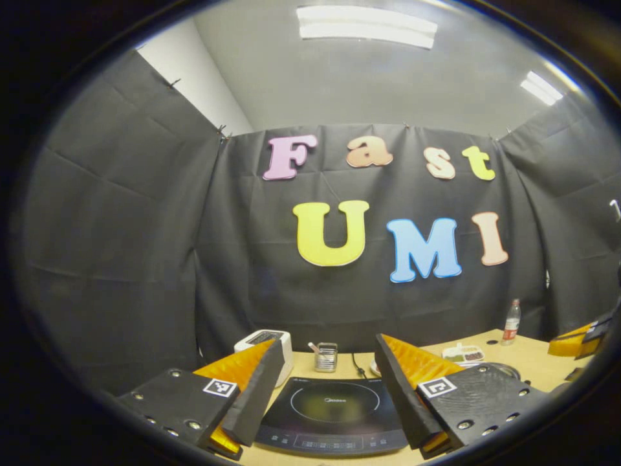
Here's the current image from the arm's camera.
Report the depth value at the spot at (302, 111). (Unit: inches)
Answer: Estimated at 86 inches.
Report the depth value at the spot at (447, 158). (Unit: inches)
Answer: Estimated at 38 inches.
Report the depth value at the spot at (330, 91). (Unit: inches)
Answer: Estimated at 73 inches.
